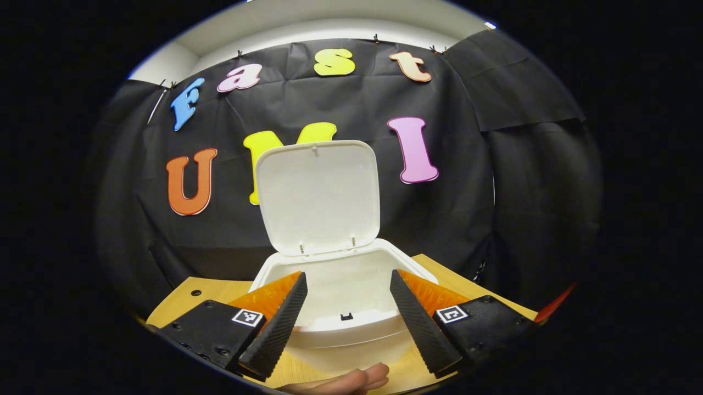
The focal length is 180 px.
viewer distance to pixel (481,136) = 23 inches.
farther from camera (pixel (358,173) vs pixel (398,146)) = Pixel (398,146).
which farther pixel (274,158) or pixel (433,199) = Pixel (433,199).
farther target (pixel (321,103), pixel (297,151)) = Pixel (321,103).
